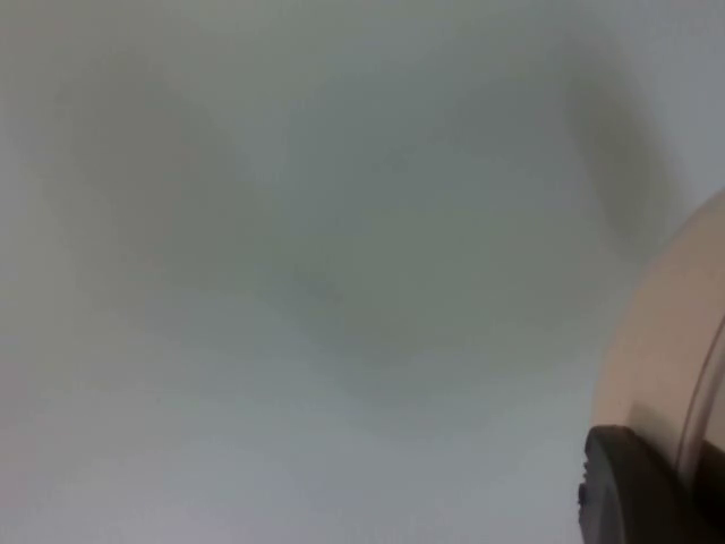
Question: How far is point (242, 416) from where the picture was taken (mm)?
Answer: 275 mm.

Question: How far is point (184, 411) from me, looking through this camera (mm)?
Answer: 274 mm.

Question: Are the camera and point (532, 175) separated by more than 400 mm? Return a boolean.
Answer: False

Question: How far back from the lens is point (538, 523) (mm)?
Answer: 283 mm.

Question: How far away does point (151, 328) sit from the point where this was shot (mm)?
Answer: 271 mm.

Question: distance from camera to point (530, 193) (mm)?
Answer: 270 mm.

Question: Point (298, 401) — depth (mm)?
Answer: 275 mm.

